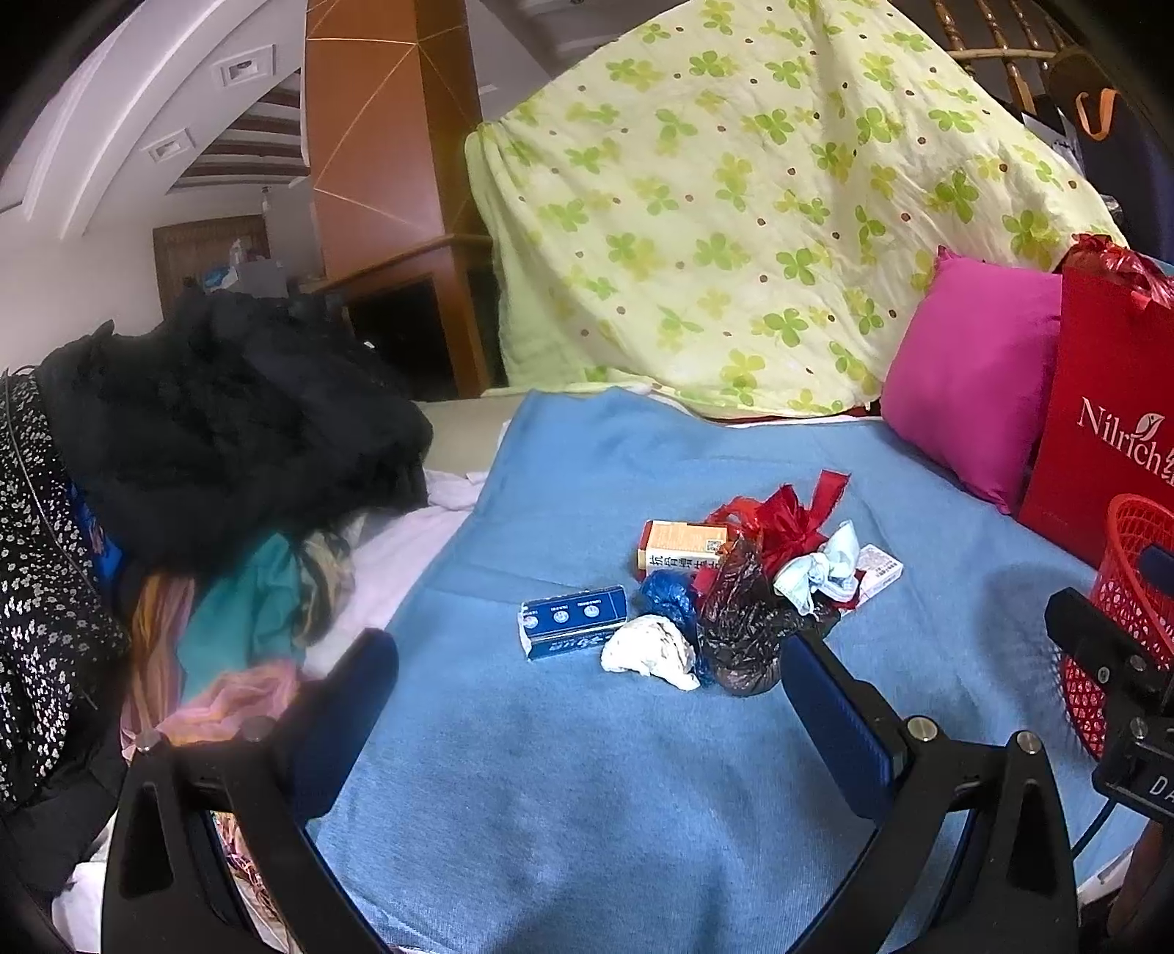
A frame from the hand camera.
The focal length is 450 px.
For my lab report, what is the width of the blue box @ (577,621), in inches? 1.8in
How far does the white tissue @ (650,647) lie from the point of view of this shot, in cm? 31.7cm
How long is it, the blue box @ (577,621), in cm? 8.5cm
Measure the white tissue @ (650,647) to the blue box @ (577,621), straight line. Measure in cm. 6.1cm
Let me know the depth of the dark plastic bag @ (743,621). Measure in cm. 29.6cm
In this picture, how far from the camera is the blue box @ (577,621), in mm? 340mm
